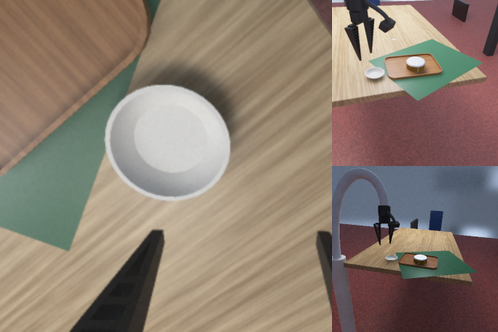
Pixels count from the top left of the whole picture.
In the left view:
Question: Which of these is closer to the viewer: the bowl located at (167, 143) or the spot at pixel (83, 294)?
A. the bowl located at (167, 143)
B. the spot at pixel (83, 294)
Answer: A

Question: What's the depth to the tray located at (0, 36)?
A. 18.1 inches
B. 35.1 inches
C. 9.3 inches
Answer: C

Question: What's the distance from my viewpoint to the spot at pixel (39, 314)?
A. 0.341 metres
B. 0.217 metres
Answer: A

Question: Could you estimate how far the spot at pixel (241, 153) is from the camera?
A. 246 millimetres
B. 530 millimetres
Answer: A

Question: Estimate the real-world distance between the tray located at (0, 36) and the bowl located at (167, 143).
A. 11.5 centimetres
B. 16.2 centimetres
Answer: A

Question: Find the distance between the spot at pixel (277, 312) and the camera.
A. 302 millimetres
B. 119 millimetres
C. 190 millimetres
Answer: A

